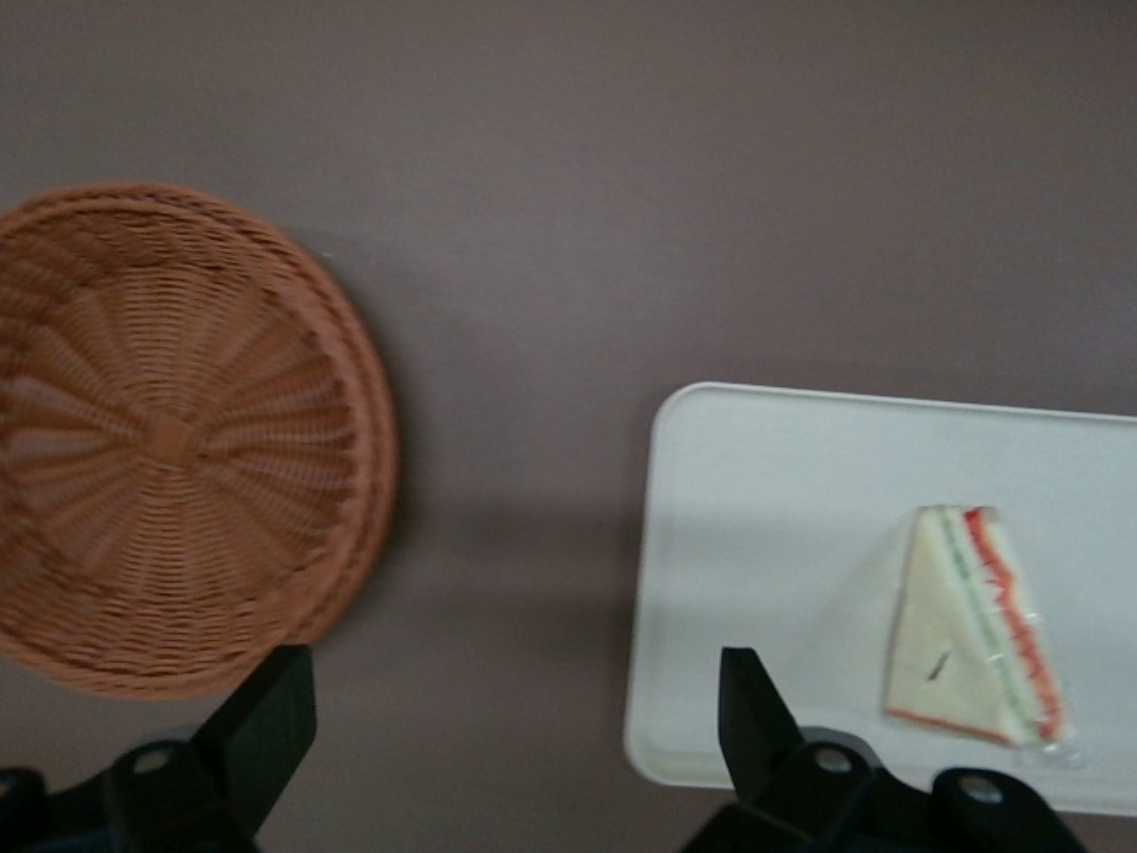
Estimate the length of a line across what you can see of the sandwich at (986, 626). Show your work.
Real size ≈ 12.5 cm
Opposite edges: (969, 732), (1003, 532)
Size in the image = √((1003 − 969)² + (732 − 532)²) = 203 px
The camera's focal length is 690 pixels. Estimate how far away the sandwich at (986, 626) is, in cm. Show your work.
Distance from the camera = focal length × real size / size in the image = 690 × 12.5 / 203 = 42.5 cm
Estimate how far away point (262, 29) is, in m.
0.42
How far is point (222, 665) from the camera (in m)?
0.40
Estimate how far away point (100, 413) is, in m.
0.42
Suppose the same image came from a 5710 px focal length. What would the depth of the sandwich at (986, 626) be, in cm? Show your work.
Distance from the camera = focal length × real size / size in the image = 5710 × 12.5 / 203 = 351.6 cm
